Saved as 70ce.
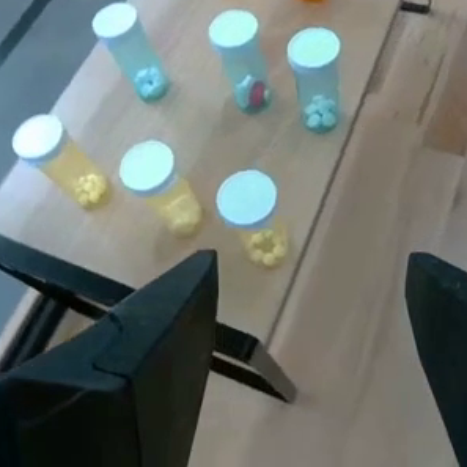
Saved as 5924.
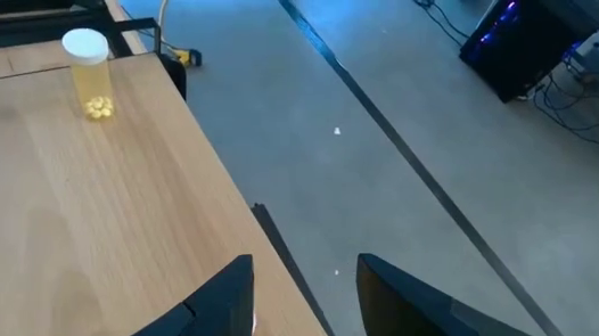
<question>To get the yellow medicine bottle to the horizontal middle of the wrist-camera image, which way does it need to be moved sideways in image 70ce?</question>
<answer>right</answer>
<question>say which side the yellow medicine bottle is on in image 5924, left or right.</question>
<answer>left</answer>
